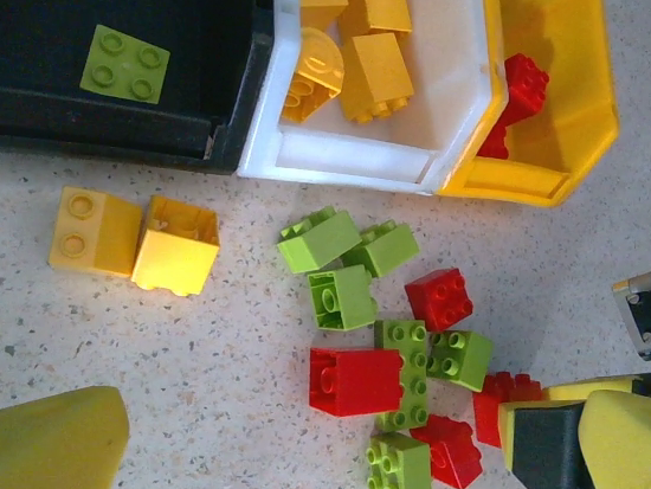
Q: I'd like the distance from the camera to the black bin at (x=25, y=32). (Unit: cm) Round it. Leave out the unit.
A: 21
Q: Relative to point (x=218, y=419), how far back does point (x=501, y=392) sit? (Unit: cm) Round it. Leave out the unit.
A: 5
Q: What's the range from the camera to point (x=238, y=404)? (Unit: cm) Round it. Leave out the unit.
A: 23
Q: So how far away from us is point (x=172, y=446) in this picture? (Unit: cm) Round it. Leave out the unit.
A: 22
